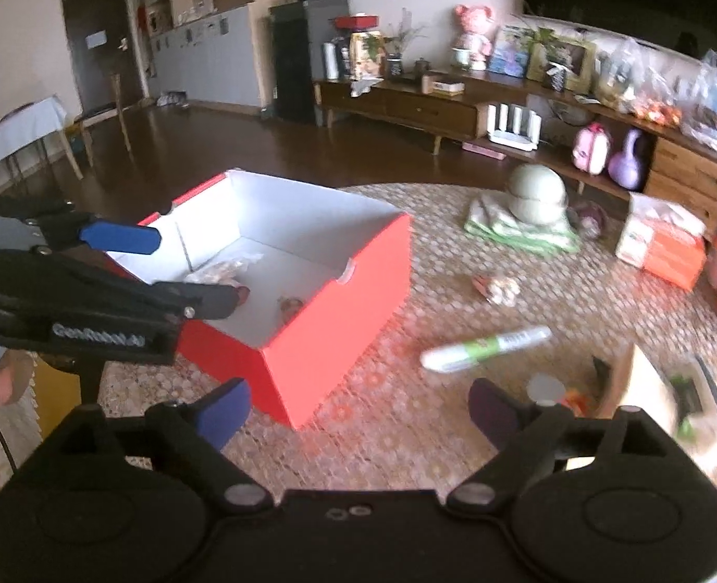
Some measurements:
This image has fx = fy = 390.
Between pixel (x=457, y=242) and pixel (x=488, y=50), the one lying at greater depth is pixel (x=488, y=50).
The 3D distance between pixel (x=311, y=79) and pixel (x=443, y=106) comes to 3.3 ft.
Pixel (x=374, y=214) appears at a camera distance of 1.3 ft.
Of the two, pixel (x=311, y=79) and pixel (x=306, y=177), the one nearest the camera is pixel (x=306, y=177).
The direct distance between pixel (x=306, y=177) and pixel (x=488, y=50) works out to 3.9 ft.
